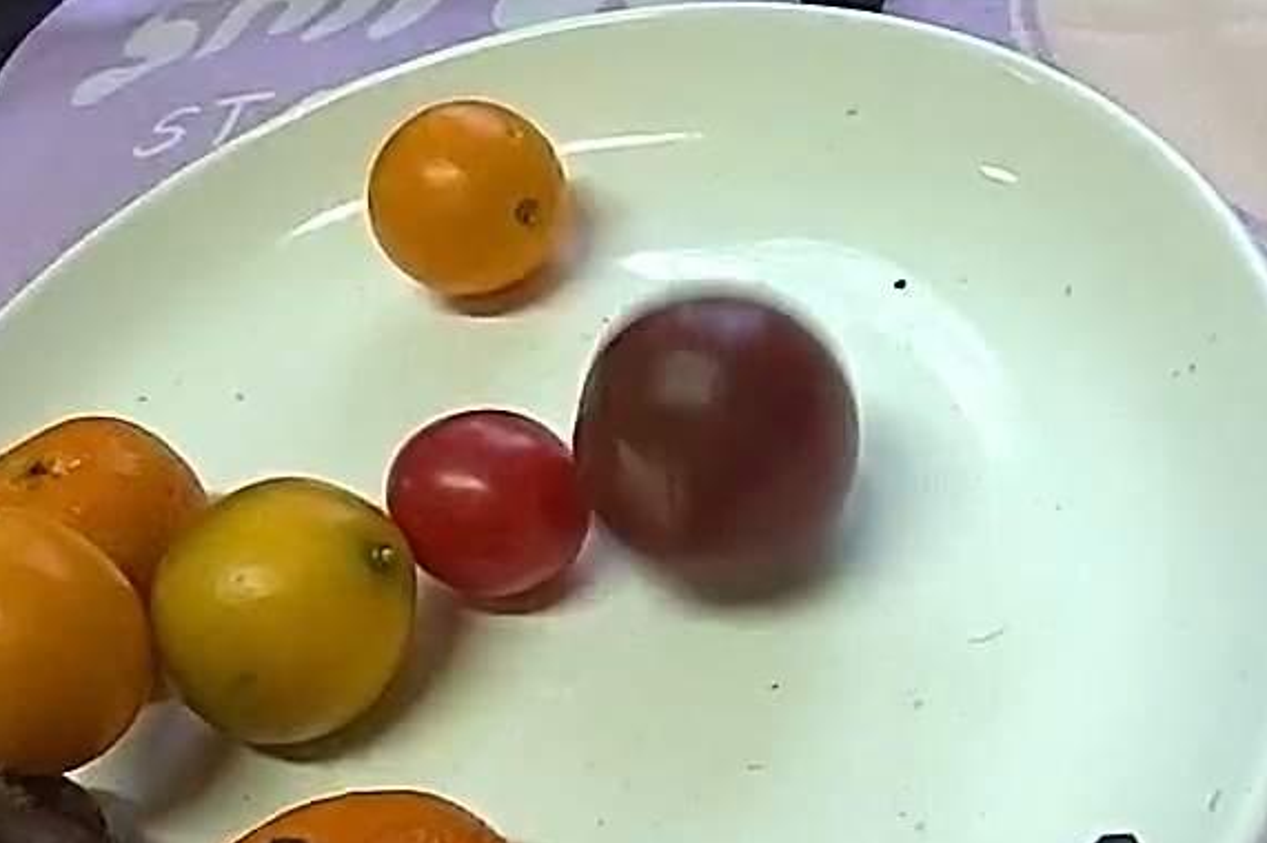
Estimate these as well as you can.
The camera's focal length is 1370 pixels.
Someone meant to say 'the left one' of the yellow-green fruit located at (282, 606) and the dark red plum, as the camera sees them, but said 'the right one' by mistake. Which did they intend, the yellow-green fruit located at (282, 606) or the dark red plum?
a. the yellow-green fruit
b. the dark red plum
a. the yellow-green fruit
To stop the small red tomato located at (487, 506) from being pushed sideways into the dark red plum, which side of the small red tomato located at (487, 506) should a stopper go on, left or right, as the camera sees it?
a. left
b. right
b. right
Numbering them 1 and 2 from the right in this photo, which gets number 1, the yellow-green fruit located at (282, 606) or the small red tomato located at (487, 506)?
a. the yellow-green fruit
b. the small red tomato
b. the small red tomato
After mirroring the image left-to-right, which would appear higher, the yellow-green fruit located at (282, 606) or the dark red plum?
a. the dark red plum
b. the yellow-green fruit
a. the dark red plum
